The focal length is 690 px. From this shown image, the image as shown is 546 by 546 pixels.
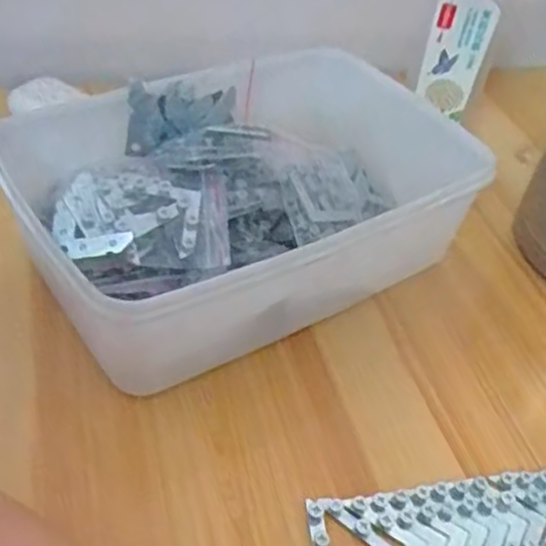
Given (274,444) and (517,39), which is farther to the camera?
(517,39)

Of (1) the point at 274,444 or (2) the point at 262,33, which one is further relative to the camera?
(2) the point at 262,33

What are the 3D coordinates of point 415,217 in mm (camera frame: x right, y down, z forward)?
(77, -30, 375)

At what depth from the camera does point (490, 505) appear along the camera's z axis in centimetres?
33.5

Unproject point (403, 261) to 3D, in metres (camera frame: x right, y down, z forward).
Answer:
(0.080, -0.007, 0.423)

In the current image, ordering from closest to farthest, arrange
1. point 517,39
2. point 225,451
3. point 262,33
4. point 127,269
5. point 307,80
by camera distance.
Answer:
point 225,451
point 127,269
point 307,80
point 262,33
point 517,39

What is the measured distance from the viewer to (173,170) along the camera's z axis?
1.325 ft

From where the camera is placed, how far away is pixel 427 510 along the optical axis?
32.8cm

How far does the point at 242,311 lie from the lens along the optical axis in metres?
0.340

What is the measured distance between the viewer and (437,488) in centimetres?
33.6

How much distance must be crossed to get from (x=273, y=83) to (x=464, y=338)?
0.713ft

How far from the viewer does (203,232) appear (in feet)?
1.268

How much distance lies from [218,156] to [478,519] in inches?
9.59

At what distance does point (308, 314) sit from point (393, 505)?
0.117 m

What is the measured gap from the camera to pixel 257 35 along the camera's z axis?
577mm

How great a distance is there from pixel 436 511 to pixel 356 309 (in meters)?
0.137

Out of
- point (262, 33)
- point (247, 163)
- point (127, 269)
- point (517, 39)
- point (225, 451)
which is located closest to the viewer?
point (225, 451)

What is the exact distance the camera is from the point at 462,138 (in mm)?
481

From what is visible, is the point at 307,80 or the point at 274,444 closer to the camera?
the point at 274,444

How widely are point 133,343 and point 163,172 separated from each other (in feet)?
0.417

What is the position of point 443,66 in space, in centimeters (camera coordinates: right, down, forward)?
(12.9, -15.7, 52.8)

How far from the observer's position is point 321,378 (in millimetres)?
407

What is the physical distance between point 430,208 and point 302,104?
0.151 m
